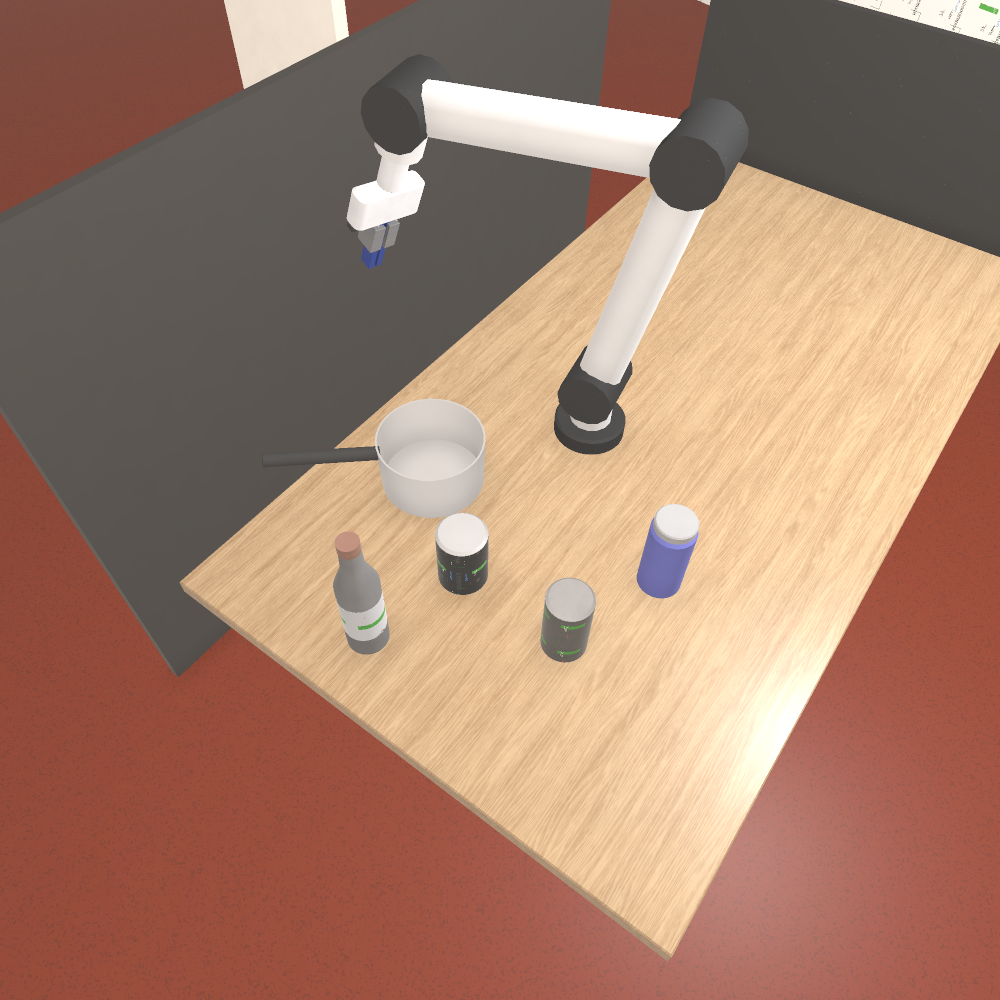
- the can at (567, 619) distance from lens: 1.046 m
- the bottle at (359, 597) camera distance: 1.030 m
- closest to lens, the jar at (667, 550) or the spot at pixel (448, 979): The jar at (667, 550)
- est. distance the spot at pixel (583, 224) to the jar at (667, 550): 1.517 m
